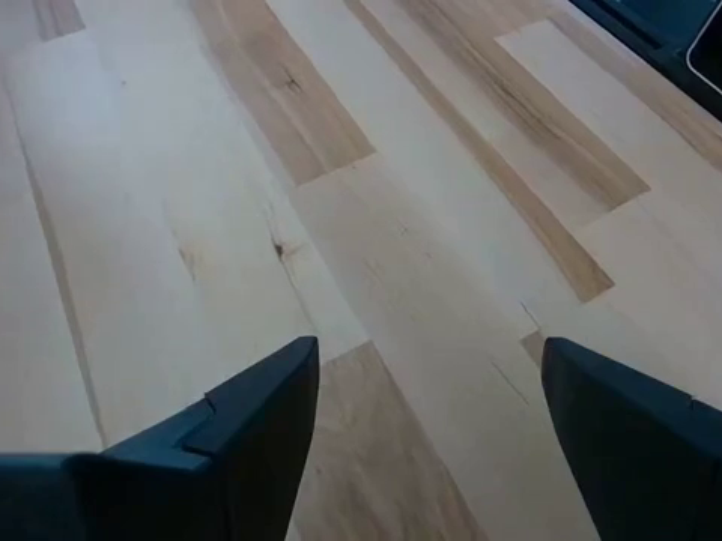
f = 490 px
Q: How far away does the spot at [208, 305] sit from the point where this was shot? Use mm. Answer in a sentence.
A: From the lens, the spot at [208, 305] is about 179 mm away.
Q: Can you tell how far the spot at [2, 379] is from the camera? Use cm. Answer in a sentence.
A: Relative to the camera, the spot at [2, 379] sits at a depth of 17.0 cm.
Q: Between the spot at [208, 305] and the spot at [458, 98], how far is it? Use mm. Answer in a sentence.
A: The segment joining the spot at [458, 98] and the spot at [208, 305] has a length of 144 mm.
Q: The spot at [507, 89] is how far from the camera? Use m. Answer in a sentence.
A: The z-distance from the camera to the spot at [507, 89] is 0.227 m.
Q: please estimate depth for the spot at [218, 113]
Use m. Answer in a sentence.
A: The camera sees the spot at [218, 113] at a depth of 0.228 m.
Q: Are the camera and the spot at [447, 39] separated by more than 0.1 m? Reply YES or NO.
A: YES
